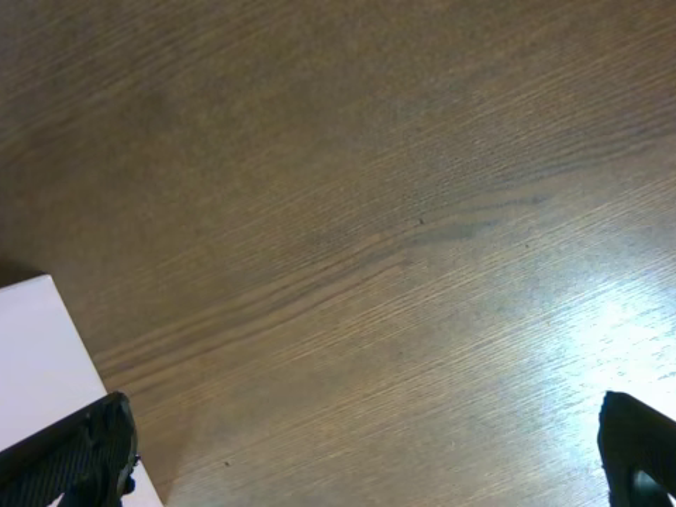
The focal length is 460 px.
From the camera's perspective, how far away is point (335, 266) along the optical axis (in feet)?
0.982

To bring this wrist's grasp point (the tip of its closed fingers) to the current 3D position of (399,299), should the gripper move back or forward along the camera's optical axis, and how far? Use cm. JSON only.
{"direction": "forward", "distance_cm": 20.6}

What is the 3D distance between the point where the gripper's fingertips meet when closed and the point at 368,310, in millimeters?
209

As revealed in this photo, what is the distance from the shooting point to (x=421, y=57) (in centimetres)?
27.8

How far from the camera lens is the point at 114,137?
0.292 meters

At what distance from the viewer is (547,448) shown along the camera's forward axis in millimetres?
314

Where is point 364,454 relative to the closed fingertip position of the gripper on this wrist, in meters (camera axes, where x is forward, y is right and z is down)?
(0.224, 0.015, 0.106)

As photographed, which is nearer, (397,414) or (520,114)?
(520,114)

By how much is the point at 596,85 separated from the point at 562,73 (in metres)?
0.023

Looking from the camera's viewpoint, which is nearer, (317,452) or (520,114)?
(520,114)

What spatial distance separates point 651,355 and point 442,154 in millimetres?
198

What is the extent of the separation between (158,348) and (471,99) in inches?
10.27

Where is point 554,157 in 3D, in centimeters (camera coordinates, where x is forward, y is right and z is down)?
(28.4, 13.8, -6.1)

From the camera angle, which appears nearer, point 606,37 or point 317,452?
point 606,37

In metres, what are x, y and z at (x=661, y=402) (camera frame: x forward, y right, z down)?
(0.306, 0.224, 0.103)

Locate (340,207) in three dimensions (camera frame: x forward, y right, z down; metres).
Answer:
(0.294, 0.002, -0.029)

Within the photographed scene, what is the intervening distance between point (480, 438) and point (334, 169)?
0.210m

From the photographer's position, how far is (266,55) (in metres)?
0.282

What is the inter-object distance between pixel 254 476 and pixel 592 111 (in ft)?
1.090

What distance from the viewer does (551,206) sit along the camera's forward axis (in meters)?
0.289

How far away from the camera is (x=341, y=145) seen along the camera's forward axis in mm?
288

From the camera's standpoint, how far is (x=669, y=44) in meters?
0.272

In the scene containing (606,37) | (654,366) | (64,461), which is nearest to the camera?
(64,461)

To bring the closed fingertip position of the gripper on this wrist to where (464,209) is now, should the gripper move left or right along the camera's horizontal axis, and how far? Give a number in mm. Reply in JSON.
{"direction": "right", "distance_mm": 78}

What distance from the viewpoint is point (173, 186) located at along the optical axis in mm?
295

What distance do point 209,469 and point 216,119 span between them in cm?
23.9

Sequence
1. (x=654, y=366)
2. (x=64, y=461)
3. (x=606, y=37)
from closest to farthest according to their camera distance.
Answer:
(x=64, y=461)
(x=606, y=37)
(x=654, y=366)
